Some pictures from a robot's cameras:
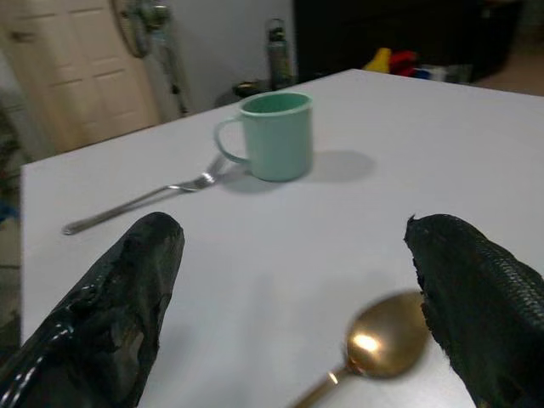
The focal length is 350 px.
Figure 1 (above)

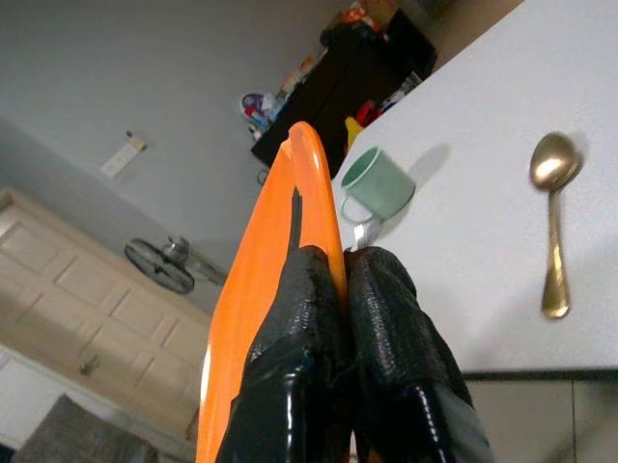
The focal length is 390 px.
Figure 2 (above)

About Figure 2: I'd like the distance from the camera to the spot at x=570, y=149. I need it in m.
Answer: 0.336 metres
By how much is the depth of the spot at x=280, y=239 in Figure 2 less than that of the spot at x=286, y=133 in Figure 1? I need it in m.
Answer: 0.167 metres
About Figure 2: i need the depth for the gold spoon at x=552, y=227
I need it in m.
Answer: 0.311 metres
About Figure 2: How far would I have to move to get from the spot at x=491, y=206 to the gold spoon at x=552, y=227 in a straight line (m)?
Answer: 0.085 metres
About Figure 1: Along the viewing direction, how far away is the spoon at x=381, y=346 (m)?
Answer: 0.194 metres
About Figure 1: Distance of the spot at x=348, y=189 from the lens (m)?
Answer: 0.361 metres
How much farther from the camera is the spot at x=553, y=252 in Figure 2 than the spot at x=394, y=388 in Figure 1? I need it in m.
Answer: 0.114 metres
